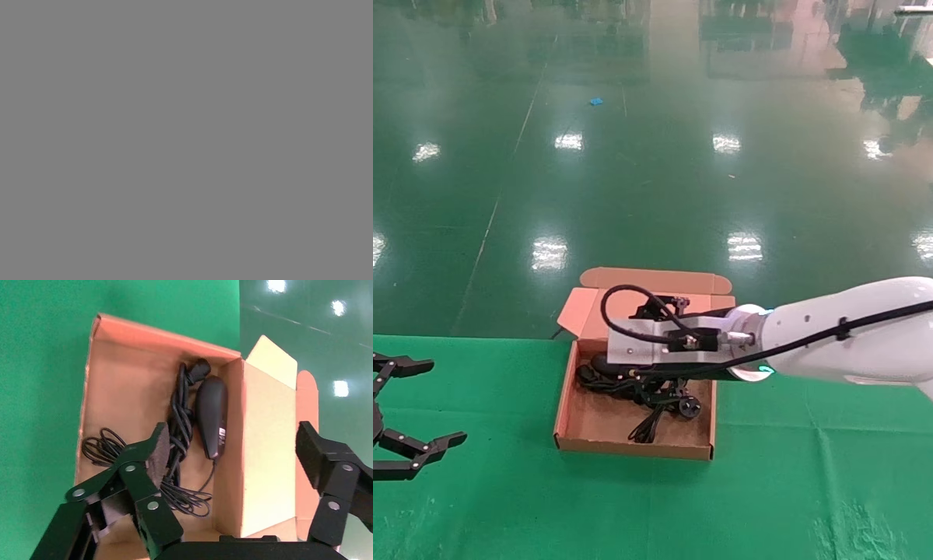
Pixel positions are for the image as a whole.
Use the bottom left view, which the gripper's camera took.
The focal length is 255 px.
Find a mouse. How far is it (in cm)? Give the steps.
Pixel: (212, 417)
Edge pixels: (208, 458), (212, 376)
Size in the image = sqrt((212 - 208)^2 + (458 - 376)^2) = 82 px
Physical size ≈ 10.3 cm
Distance from the camera = focal length * physical size / size in the image = 255 * 10.3 / 82 = 32.0 cm
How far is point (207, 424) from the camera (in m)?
0.310
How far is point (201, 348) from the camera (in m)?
0.305
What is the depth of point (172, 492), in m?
0.293
